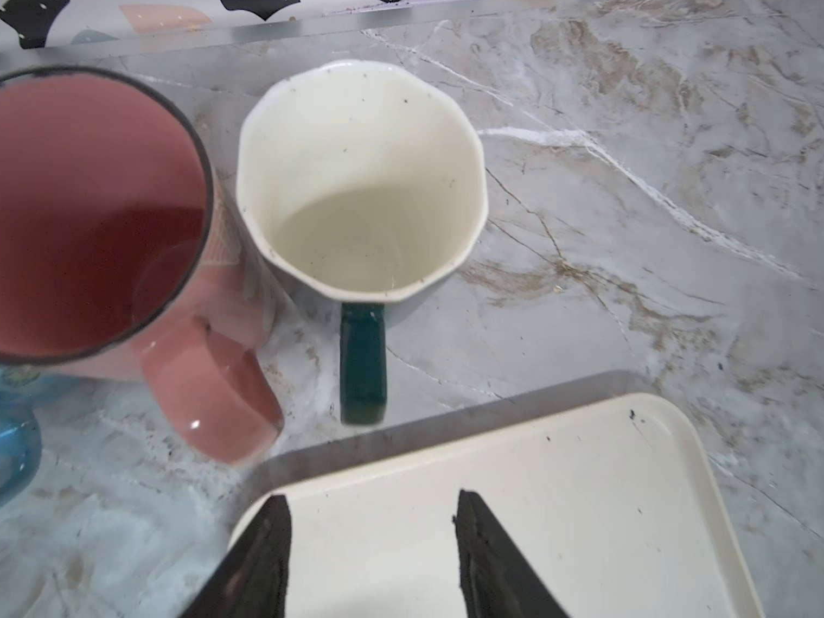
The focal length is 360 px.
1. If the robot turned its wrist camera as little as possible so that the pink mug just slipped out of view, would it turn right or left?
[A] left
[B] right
B
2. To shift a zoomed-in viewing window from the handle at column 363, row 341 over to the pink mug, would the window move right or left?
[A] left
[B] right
A
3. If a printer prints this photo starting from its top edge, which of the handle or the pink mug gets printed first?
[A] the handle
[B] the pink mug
B
